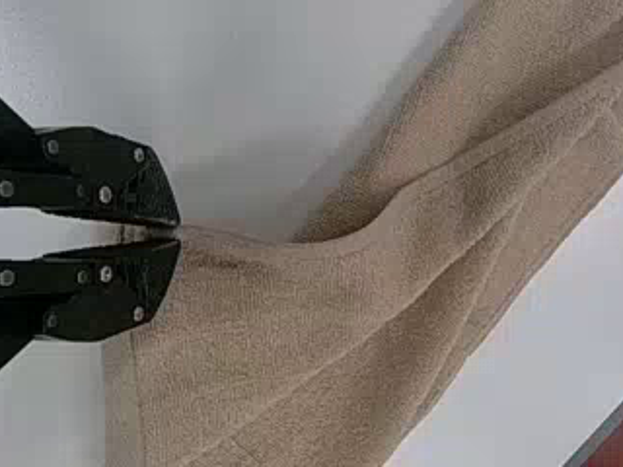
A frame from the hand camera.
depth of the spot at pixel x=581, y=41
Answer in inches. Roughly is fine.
Roughly 10 inches

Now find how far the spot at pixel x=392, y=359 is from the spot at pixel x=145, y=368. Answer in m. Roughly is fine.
Roughly 0.15 meters

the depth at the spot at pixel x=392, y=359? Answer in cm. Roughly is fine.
Roughly 27 centimeters

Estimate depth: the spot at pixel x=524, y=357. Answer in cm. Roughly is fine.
Roughly 31 centimeters

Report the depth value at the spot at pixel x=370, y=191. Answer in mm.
Roughly 241 millimeters

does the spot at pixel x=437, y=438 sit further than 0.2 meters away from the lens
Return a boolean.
True

